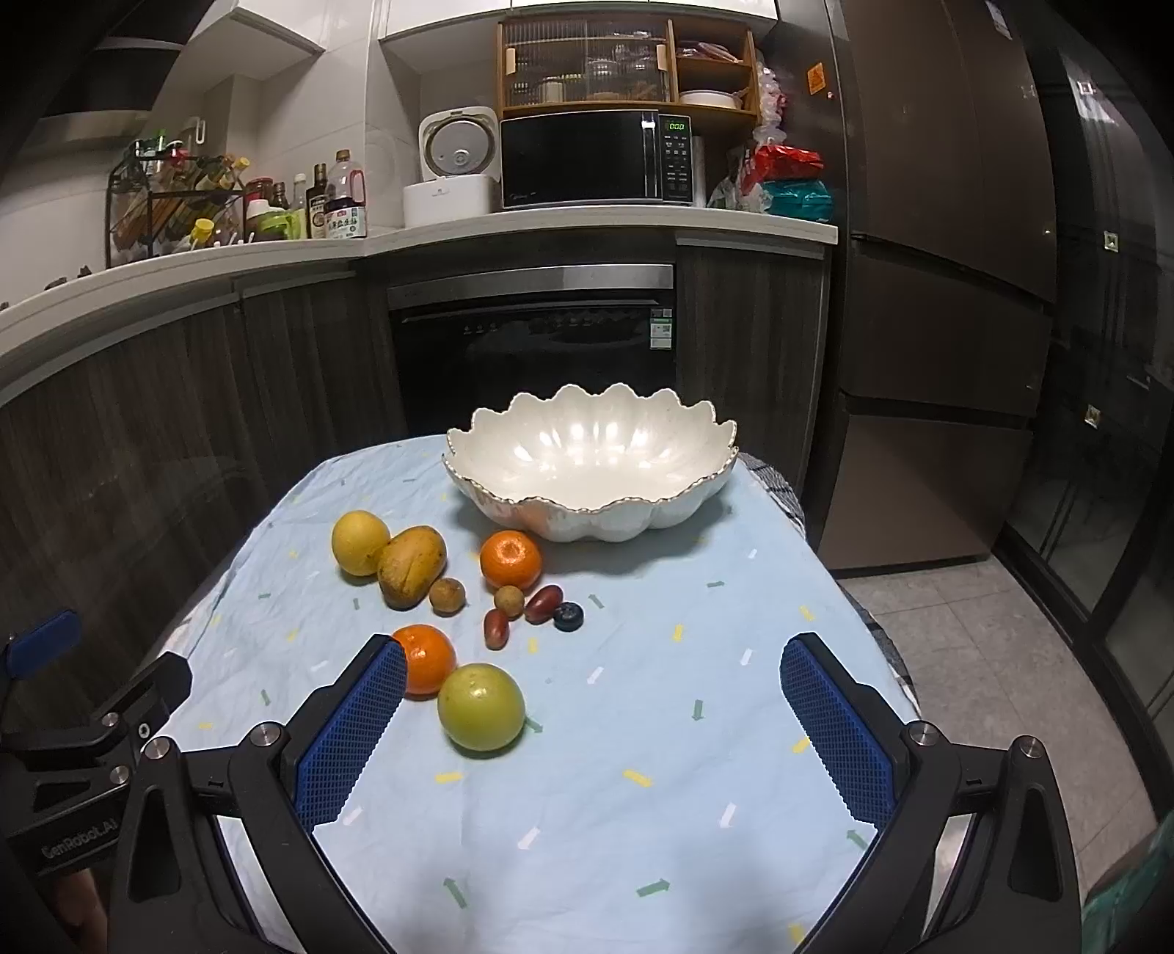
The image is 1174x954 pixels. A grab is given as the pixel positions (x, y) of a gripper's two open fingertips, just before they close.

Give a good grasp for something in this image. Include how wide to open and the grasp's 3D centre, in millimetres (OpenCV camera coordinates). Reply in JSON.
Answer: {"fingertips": [[462, 587], [561, 560]], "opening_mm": 80, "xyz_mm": [-61, 52, 335]}

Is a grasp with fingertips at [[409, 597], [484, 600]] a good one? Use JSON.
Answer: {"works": false, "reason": "blocked"}

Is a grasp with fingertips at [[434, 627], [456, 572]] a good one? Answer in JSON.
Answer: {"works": true}

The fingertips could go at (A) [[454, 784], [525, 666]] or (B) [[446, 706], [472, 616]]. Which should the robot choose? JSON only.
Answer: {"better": "A", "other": "finger_hits_object"}

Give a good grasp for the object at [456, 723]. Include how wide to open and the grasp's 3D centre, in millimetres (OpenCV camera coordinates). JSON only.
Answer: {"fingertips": [[428, 738], [542, 698]], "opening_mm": 69, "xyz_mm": [-59, 118, 223]}

